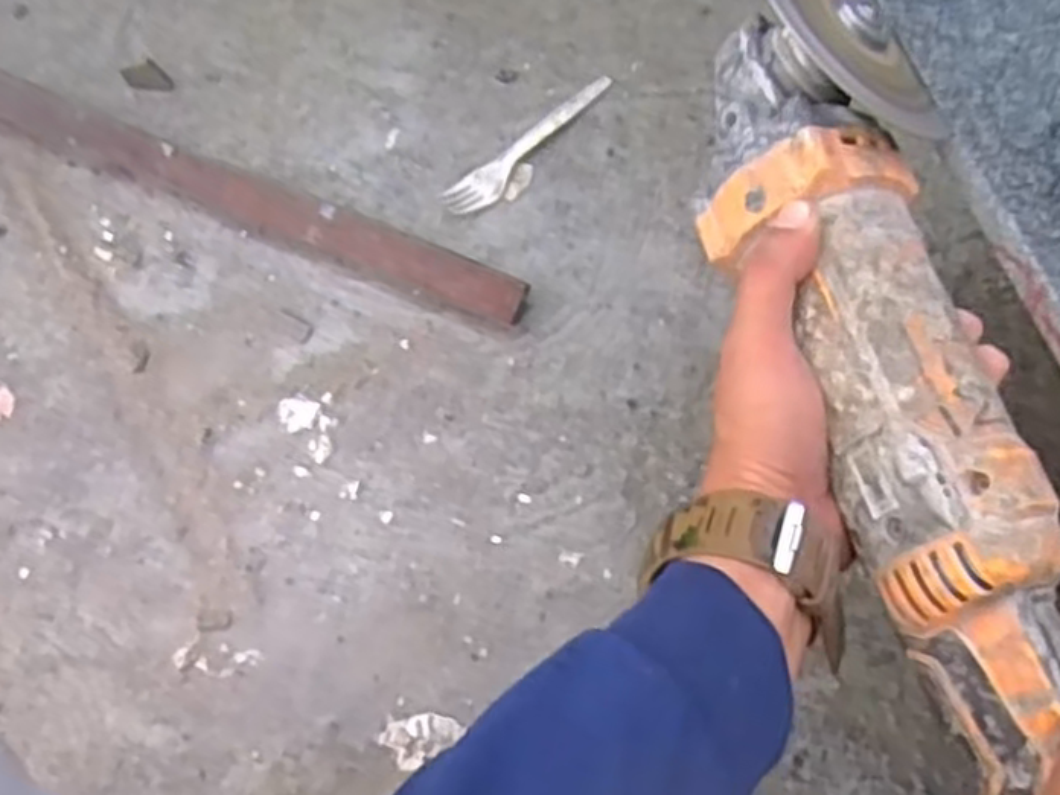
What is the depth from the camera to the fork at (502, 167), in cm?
69.1
